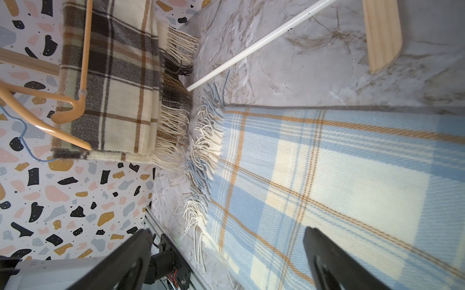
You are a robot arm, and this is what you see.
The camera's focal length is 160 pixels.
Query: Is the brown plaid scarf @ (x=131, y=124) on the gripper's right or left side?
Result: The answer is left.
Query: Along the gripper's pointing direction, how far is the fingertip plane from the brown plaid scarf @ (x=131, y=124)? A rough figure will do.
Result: Still 12 in.
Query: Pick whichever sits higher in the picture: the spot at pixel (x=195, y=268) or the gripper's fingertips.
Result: In the picture, the gripper's fingertips appear higher than the spot at pixel (x=195, y=268).
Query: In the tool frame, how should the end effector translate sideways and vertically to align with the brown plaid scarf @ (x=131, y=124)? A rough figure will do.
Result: You'd move 9 in left and 2 in down.
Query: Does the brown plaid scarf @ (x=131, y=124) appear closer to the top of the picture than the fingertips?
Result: Yes.
